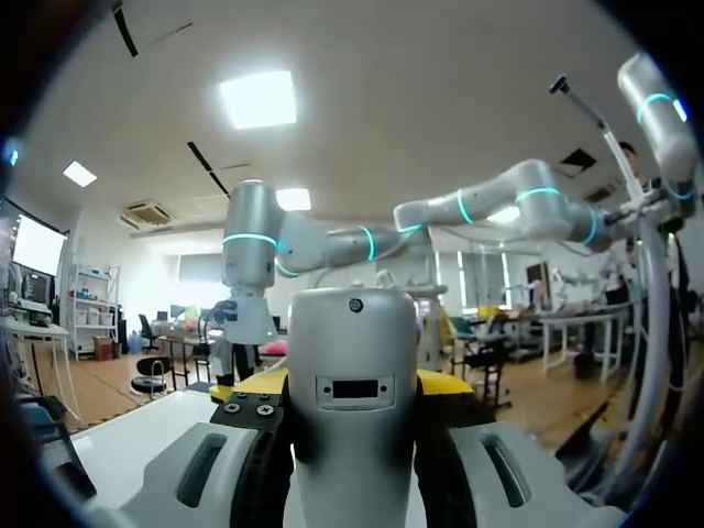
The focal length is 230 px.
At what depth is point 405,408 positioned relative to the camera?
73mm

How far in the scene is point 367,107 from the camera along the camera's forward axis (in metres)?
1.640

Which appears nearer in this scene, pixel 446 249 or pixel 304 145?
pixel 304 145

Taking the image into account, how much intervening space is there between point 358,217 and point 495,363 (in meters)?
3.123

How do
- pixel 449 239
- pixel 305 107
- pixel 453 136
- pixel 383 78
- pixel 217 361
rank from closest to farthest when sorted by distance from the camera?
pixel 217 361 < pixel 383 78 < pixel 305 107 < pixel 453 136 < pixel 449 239

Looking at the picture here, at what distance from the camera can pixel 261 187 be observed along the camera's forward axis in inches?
14.52

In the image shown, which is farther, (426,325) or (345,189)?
(345,189)

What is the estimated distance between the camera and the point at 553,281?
254.4 centimetres

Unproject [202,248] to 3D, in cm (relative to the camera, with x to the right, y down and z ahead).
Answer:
(-342.6, -53.8, 434.2)

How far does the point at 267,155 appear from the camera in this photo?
2.170 m

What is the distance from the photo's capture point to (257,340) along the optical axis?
328mm

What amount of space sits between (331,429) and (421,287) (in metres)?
1.897

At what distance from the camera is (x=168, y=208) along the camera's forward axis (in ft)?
9.140

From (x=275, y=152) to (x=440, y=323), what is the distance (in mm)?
2447

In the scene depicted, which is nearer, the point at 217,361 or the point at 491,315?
the point at 217,361

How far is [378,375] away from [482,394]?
260.8 centimetres

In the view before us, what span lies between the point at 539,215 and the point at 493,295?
4562mm

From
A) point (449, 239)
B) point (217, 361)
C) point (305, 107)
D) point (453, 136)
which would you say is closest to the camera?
point (217, 361)

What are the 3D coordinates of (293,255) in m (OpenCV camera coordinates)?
(-0.118, -0.030, 0.417)

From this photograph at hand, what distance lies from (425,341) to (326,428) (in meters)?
2.191

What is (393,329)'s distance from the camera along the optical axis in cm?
7.7

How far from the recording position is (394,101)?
5.142ft

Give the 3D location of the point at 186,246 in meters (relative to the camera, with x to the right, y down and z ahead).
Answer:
(-3.816, -0.566, 4.169)
